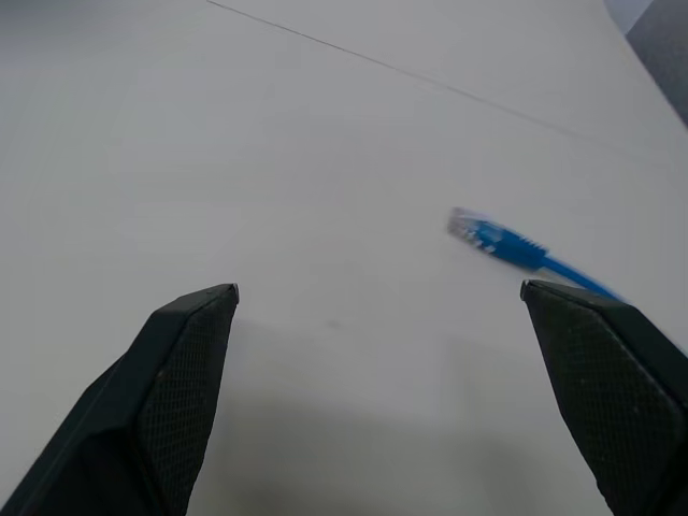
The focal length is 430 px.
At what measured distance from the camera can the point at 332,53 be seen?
25.5 cm

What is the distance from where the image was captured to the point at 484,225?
0.170 metres

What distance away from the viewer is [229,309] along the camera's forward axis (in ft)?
0.313

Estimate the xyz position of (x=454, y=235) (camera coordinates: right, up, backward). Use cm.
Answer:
(4.9, 0.9, -17.9)

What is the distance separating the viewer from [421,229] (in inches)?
6.95

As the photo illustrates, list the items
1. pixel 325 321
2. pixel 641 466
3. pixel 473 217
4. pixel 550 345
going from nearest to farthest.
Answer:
pixel 641 466, pixel 550 345, pixel 325 321, pixel 473 217

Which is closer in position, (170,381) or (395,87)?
(170,381)

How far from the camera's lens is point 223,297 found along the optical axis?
9.1 cm

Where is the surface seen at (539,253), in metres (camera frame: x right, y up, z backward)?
(0.077, 0.002, -0.163)

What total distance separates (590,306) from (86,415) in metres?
0.084

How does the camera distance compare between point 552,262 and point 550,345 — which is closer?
point 550,345

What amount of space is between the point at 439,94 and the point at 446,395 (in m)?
0.197

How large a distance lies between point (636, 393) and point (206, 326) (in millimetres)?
73

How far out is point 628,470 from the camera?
0.065 metres

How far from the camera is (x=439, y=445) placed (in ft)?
0.351

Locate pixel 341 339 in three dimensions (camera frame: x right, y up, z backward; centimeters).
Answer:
(0.1, -2.5, -12.8)

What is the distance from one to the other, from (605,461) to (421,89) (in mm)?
228

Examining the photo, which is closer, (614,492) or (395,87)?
(614,492)

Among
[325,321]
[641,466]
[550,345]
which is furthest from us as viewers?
[325,321]

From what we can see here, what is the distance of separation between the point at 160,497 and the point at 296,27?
26.8 cm

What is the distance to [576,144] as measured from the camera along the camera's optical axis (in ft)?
0.846

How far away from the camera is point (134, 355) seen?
6.6 cm
